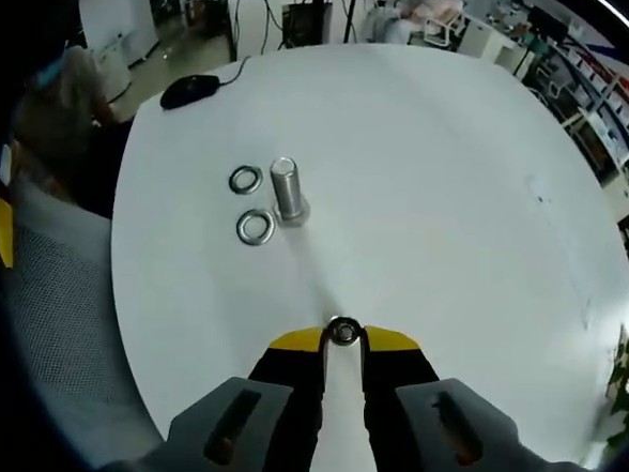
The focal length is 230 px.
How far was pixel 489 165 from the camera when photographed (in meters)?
0.238

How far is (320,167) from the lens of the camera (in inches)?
8.92

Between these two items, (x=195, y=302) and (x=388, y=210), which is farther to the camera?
(x=388, y=210)

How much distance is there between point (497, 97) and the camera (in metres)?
0.332

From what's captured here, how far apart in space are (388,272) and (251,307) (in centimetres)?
11.9

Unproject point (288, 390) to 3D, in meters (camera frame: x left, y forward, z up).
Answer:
(0.009, 0.057, -0.046)

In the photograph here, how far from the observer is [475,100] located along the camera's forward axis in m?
0.308

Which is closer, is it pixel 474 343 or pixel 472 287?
pixel 474 343

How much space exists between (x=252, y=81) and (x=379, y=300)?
361 mm

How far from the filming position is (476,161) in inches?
9.42

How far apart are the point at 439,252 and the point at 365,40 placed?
2.028 meters

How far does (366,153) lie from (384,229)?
9.3cm

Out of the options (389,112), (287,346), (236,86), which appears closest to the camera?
(287,346)

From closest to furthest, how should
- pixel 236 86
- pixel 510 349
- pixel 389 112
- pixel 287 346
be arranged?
pixel 287 346 < pixel 510 349 < pixel 389 112 < pixel 236 86

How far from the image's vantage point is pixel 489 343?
155 millimetres

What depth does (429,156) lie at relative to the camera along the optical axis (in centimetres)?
23.7

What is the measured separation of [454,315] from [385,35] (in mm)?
1967

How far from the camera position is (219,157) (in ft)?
0.766

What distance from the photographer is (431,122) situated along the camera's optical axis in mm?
264

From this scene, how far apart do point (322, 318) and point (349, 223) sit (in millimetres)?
87

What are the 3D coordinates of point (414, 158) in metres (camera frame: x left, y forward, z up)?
(-0.115, 0.234, 0.089)

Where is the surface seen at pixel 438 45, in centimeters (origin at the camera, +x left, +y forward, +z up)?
(-102.1, 121.2, 165.4)

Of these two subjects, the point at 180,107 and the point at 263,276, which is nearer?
the point at 263,276
